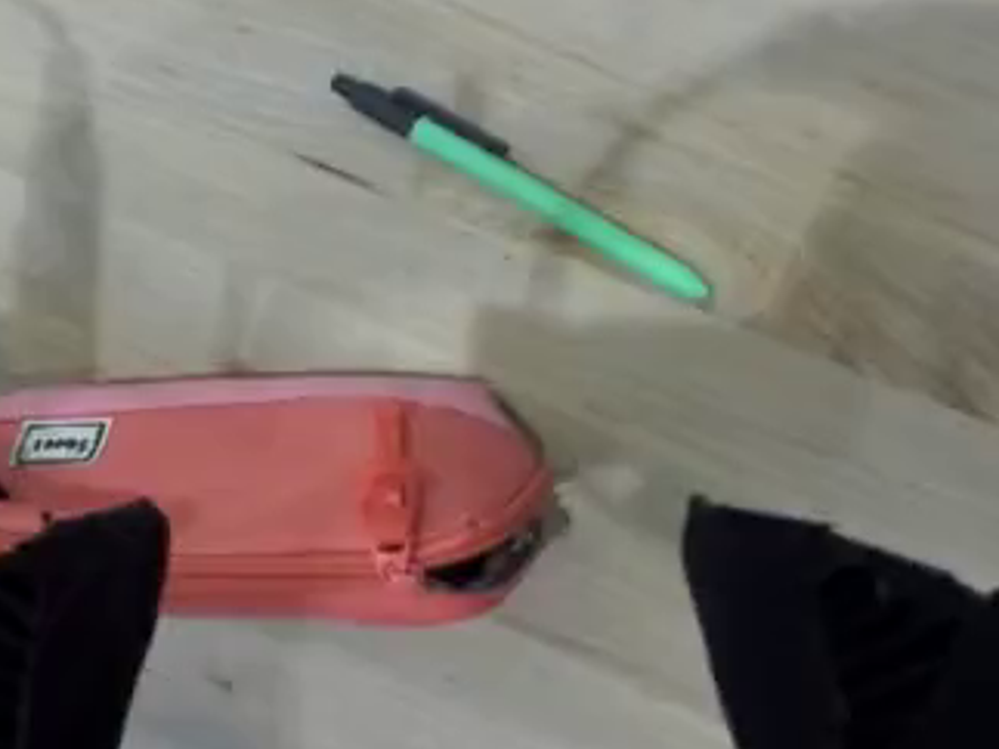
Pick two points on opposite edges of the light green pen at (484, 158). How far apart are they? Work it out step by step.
True span ≈ 14.5 cm
Endpoints: (341, 75), (710, 290)
Span in the image = √((710 − 341)² + (290 − 75)²) = 427 px
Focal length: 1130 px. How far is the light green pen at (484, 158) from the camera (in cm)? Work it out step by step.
Distance = focal length × true span ÷ span in the image = 1130 × 14.5 ÷ 427 = 38.4 cm
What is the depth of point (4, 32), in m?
0.420
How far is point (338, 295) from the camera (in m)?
0.413
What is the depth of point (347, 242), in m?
0.407
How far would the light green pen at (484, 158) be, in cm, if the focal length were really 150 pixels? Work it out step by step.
Distance = focal length × true span ÷ span in the image = 150 × 14.5 ÷ 427 = 5.1 cm
